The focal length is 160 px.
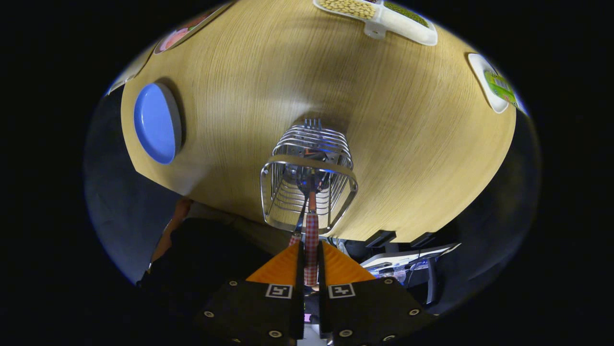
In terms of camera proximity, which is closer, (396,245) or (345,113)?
(345,113)

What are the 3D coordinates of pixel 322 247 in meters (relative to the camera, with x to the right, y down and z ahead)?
(0.009, 0.065, 0.120)

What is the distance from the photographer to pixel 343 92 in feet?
0.469

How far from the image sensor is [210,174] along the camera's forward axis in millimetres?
265

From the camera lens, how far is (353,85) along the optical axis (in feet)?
0.444

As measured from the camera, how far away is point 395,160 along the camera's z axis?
19.5 cm

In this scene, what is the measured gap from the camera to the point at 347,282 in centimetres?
7.0

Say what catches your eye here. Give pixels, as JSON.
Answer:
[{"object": "blue plate", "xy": [154, 122]}, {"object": "wire cutlery holder", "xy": [307, 185]}]

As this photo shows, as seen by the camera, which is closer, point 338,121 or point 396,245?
point 338,121

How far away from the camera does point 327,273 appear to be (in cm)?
8.2

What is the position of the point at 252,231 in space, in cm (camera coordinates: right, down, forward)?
(-13.8, 14.1, 33.2)

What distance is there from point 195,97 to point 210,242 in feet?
1.033

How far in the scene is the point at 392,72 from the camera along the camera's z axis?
11.3cm

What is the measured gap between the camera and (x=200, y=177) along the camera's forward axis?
0.278 metres

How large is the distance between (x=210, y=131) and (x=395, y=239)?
51.1cm

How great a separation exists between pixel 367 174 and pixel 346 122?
0.094 metres

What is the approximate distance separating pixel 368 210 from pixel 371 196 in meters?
0.045

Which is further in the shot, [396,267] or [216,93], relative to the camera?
[396,267]
